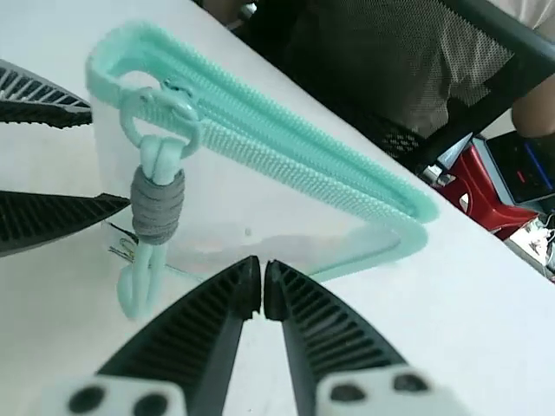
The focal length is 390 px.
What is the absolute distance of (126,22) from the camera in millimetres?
428

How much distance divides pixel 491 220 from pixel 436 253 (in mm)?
826

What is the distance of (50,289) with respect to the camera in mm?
261

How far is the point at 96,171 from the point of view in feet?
1.05

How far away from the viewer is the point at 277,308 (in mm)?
122

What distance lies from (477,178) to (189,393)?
121.2 cm

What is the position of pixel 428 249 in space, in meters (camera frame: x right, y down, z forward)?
(0.161, 0.046, 0.444)

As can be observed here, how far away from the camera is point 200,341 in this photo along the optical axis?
0.09 m

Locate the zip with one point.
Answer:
(286, 147)

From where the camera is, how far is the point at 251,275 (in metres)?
0.12

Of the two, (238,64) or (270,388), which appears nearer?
(270,388)

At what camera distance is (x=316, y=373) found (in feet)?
0.27

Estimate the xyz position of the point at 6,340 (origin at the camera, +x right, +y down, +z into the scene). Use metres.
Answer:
(-0.170, 0.080, 0.236)

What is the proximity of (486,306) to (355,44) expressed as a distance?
1.471 feet

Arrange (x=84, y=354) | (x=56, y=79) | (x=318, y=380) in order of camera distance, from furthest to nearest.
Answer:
(x=56, y=79), (x=84, y=354), (x=318, y=380)

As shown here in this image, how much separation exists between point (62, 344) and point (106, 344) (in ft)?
0.09

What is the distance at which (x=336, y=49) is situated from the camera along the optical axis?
671 millimetres

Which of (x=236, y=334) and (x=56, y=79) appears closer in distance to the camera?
(x=236, y=334)
